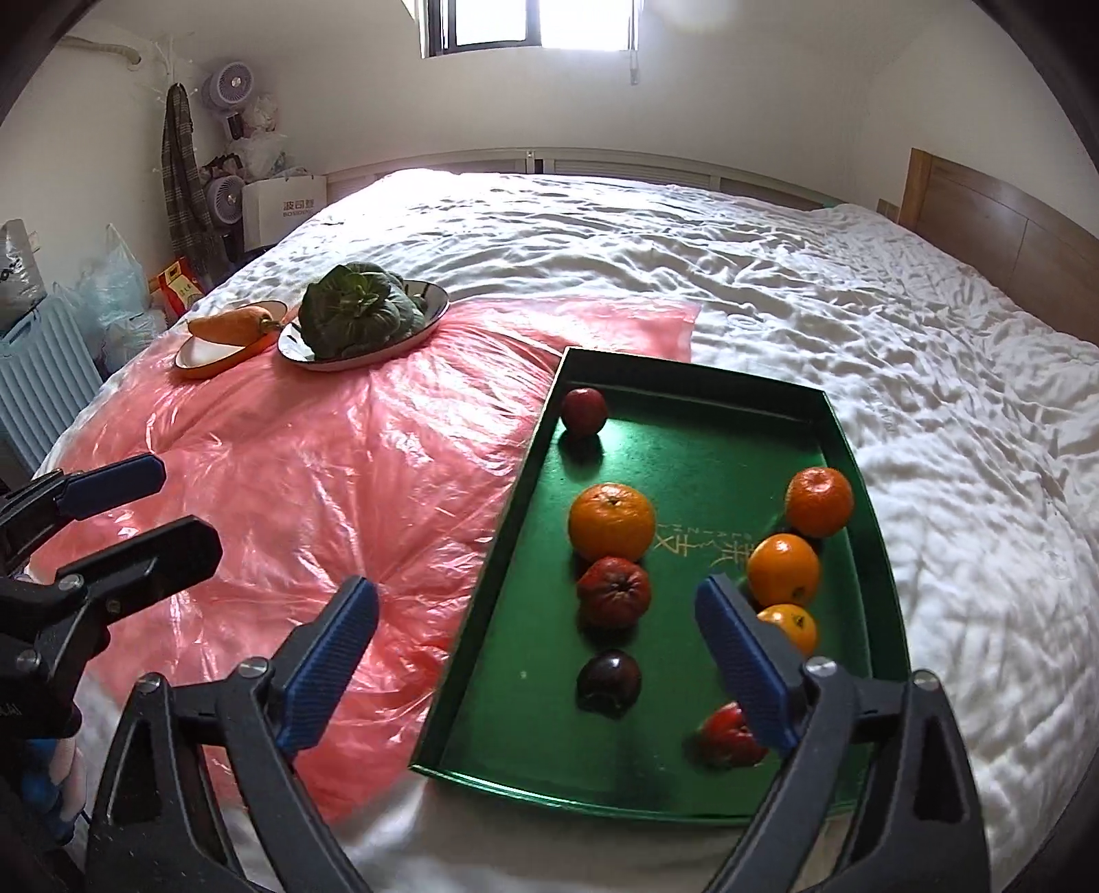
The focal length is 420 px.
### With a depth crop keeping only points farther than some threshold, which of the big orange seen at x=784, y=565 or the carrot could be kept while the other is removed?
the carrot

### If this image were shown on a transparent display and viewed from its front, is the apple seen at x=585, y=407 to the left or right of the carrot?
right

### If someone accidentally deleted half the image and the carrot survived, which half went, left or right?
right

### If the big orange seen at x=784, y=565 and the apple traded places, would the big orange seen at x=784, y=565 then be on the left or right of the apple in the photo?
left

